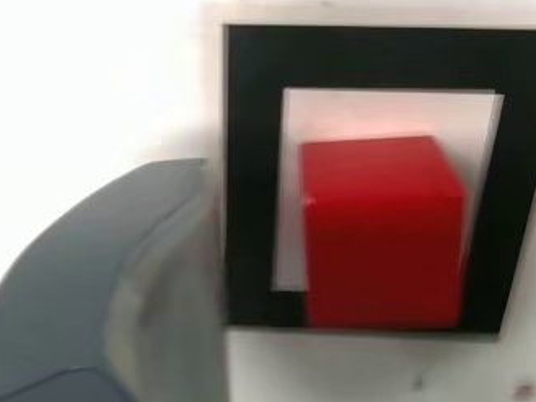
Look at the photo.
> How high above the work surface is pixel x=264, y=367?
approximately 0 millimeters
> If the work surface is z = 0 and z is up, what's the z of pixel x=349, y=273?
approximately 40 millimeters
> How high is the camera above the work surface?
approximately 187 millimeters
